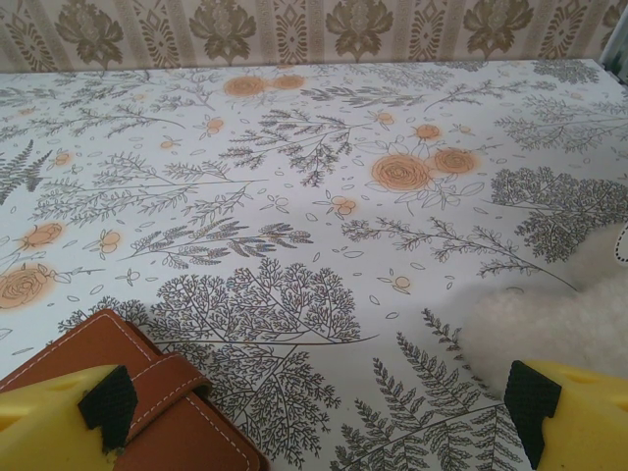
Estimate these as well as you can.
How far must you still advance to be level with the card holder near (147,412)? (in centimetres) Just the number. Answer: 3.2
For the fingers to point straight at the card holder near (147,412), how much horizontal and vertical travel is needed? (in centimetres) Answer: left 6.4 / down 4.9
